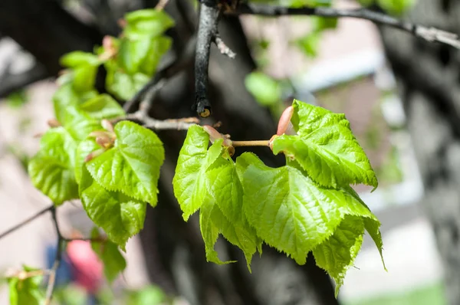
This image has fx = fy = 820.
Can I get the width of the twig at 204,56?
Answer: approximately 7 millimeters
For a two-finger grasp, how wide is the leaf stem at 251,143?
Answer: approximately 2 millimeters
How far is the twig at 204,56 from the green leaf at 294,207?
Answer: approximately 98 millimeters
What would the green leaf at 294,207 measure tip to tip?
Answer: approximately 70 millimeters
